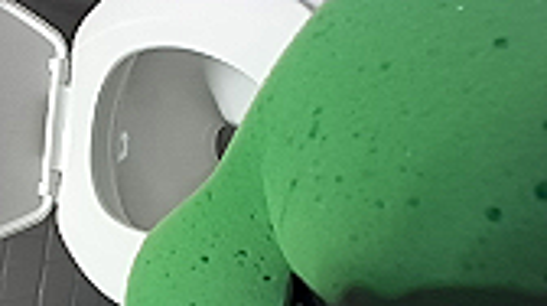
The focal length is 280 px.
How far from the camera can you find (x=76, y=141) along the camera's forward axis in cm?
42.3

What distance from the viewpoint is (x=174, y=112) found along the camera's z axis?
520mm

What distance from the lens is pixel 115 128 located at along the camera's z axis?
0.447 meters

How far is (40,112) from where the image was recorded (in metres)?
0.433

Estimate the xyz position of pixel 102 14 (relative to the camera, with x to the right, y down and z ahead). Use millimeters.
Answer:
(-224, -193, 387)

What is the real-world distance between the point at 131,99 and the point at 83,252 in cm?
23.5

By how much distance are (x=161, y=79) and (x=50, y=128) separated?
0.180 meters

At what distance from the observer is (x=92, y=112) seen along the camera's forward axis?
41.1 centimetres

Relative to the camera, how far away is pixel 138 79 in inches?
17.55

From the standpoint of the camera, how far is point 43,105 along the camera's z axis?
435 mm

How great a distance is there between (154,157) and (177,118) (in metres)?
0.083

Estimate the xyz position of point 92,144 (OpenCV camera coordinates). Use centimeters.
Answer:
(-25.4, -1.6, 41.6)

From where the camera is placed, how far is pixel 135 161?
0.475 m

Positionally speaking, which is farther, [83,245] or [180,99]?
[180,99]

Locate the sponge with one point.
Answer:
(392, 148)

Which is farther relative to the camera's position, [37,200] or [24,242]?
[24,242]

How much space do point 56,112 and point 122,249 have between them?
9.43 inches

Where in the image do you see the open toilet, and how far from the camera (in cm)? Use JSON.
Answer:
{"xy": [99, 239], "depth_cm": 37.6}

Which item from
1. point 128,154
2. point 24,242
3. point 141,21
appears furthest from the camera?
point 24,242
